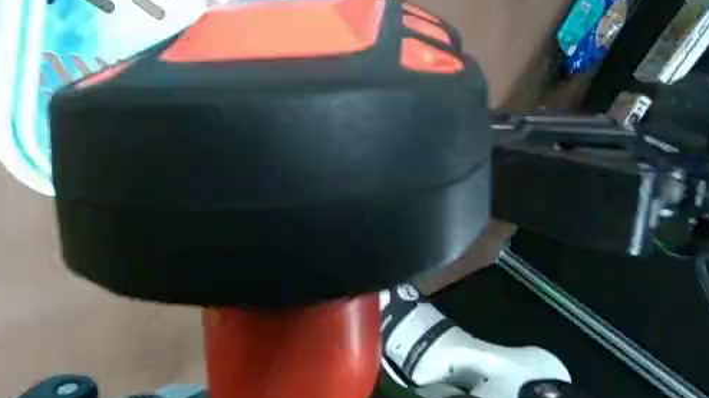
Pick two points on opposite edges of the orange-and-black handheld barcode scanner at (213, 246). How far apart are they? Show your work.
Actual span ≈ 5.9 cm
Opposite edges: (62, 246), (467, 246)
Span in the image = 467 − 62 = 405 px
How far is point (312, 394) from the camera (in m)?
0.097
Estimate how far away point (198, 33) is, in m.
0.094
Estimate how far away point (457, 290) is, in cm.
152.9
